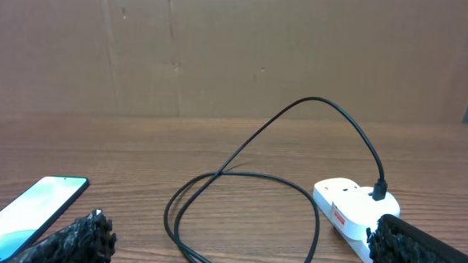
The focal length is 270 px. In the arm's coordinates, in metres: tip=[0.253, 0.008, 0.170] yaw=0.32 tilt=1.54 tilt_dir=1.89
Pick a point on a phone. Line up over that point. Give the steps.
Phone: at (19, 224)
Spot straight below the gripper: below the picture
Gap right in the picture ~ -0.277 m
Gap up in the picture ~ 0.166 m
Picture right, in the arm's axes = (cos(yaw), sin(yaw)) = (cos(0.32), sin(0.32)) = (0.949, 0.315)
Picture up, in the arm's axes = (-sin(yaw), cos(yaw)) = (-0.315, 0.949)
Move = gap right * picture right + gap up * picture up = -0.277 * (0.949, 0.315) + 0.166 * (-0.315, 0.949) = (-0.315, 0.070) m
New position = tip + move = (0.253, 0.008) + (-0.315, 0.070) = (-0.062, 0.078) m
Length of the move = sqrt((-0.315)**2 + 0.070**2) = 0.323 m
Lined up before the move (within 0.02 m)? 0.323 >= 0.02, so no
